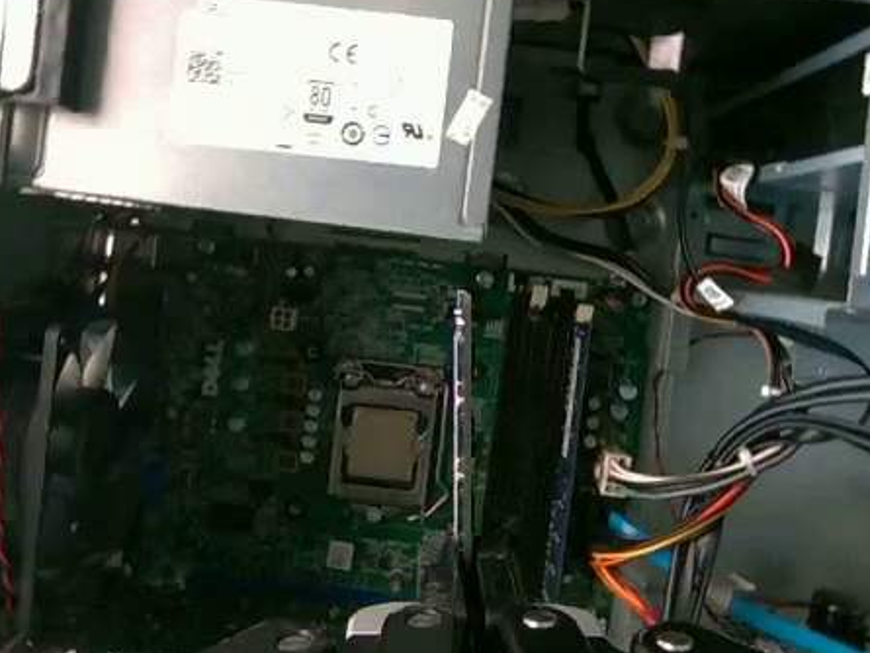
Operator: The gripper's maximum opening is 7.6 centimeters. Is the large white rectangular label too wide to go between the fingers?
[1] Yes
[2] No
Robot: [2]
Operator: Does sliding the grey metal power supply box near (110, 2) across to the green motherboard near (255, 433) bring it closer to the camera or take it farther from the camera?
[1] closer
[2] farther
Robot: [2]
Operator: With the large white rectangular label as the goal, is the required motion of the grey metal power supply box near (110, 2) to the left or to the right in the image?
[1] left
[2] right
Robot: [2]
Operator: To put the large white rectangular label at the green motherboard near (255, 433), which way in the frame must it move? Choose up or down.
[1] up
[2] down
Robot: [2]
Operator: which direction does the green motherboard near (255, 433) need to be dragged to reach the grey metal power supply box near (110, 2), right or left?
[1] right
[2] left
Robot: [2]
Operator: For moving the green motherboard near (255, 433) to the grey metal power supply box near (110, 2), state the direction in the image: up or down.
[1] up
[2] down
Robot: [1]
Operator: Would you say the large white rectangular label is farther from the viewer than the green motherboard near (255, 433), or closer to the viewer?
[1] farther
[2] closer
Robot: [2]
